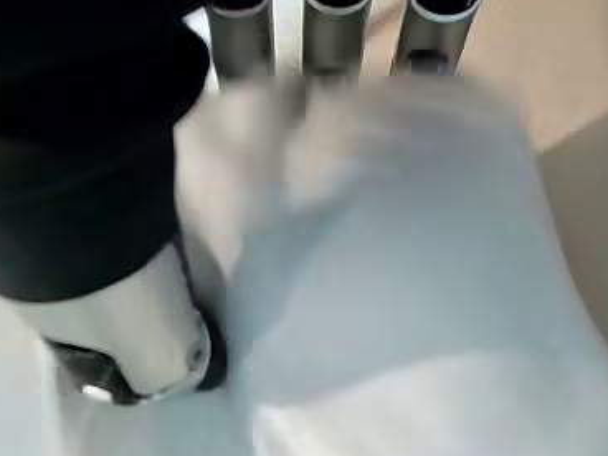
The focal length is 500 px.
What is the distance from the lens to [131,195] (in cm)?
7.8

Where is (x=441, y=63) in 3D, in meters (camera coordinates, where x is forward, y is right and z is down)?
(0.140, 0.038, -0.046)

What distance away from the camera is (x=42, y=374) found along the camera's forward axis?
0.175 metres

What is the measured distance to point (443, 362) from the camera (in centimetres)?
14.6

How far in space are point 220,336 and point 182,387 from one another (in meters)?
0.035

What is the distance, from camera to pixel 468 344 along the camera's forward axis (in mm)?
147

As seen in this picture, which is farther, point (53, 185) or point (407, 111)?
point (407, 111)

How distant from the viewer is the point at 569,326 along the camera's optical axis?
0.477 ft

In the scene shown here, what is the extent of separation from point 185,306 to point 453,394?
0.257ft

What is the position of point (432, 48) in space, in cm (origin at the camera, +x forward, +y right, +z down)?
(13.5, 3.4, -4.8)

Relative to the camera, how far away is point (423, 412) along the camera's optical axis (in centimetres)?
13.9

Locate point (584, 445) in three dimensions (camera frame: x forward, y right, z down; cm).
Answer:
(13.4, 7.4, 5.8)

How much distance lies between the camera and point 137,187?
0.253 feet

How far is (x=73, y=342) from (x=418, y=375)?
0.314 ft

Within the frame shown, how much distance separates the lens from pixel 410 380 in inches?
5.82

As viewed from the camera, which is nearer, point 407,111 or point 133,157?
point 133,157

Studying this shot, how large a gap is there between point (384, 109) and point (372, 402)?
9.1 cm

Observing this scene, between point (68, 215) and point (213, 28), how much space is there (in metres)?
0.083

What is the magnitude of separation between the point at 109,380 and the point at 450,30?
11.8 cm

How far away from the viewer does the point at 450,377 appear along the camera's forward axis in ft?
0.460
